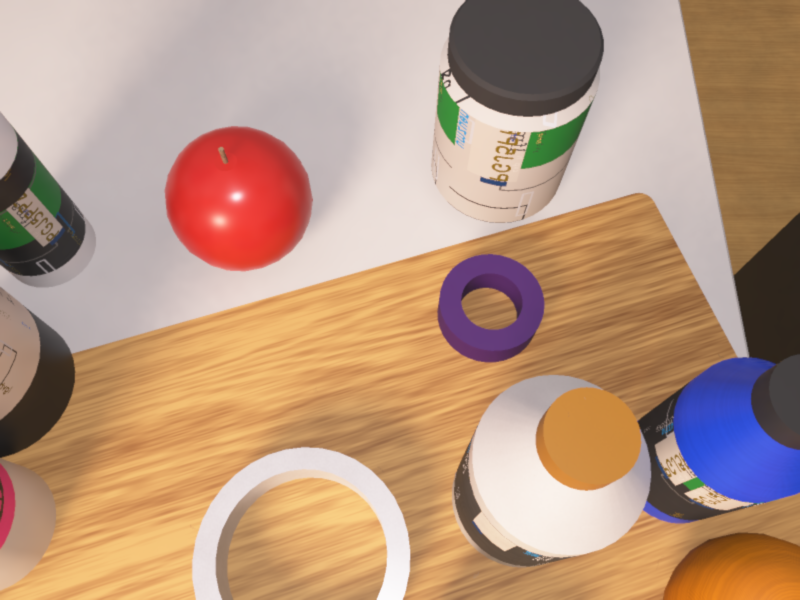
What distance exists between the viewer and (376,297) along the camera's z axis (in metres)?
0.386

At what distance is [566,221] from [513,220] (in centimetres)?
3.3

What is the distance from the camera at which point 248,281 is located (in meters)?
0.390

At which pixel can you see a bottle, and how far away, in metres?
(551, 473), 0.221 metres

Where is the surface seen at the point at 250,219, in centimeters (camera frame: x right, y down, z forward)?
(-7.2, -3.9, 33.8)

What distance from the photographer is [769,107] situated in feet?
4.009

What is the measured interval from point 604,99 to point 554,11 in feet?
0.429

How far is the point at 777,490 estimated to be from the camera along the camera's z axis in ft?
0.835

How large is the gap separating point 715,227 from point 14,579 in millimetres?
407

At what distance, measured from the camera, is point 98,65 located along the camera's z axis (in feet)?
1.472

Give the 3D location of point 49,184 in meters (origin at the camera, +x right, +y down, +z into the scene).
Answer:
(-0.172, -0.057, 0.345)

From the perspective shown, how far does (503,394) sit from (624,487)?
0.176 feet

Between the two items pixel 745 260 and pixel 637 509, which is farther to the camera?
pixel 745 260

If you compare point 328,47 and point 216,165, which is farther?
point 328,47

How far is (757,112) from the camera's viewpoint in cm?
121.7

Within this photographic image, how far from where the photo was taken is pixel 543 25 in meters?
0.321

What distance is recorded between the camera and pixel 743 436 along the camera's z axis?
24.8 centimetres

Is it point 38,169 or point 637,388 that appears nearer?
point 38,169
